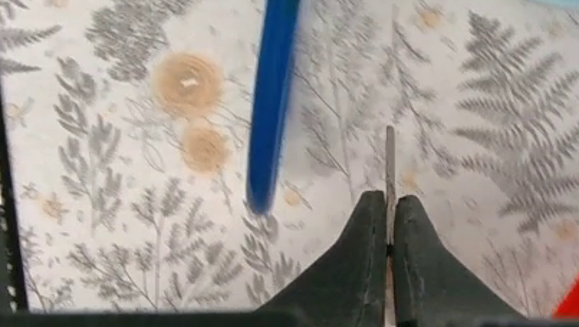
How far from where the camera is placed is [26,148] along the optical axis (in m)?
0.410

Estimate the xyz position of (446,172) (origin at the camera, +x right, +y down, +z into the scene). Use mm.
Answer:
(107, 7, 414)

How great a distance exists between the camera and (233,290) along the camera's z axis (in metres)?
0.421

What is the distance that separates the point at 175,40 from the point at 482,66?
0.658 ft

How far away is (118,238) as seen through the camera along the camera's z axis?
417 mm

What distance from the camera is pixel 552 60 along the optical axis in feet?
1.332

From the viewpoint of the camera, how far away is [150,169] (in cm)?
41.3

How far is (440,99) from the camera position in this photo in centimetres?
40.8

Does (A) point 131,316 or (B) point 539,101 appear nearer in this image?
(A) point 131,316

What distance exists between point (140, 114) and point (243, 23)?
8.6 cm

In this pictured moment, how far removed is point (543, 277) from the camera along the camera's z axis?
422 mm

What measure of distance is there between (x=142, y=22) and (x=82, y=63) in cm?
4.4

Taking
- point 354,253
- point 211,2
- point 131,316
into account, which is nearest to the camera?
point 131,316

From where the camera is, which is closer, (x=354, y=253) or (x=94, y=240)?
(x=354, y=253)

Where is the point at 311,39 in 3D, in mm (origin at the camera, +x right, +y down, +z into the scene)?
(15, -81, 404)

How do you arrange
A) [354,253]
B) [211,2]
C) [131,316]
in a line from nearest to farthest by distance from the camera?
[131,316], [354,253], [211,2]

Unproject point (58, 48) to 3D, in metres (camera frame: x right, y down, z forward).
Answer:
(-0.139, -0.071, 0.404)

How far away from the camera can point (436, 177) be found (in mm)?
414

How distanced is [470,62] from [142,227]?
9.41 inches

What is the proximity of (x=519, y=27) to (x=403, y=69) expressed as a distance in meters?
0.087

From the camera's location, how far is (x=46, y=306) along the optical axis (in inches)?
16.59

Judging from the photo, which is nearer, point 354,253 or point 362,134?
point 354,253

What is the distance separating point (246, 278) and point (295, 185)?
0.069m
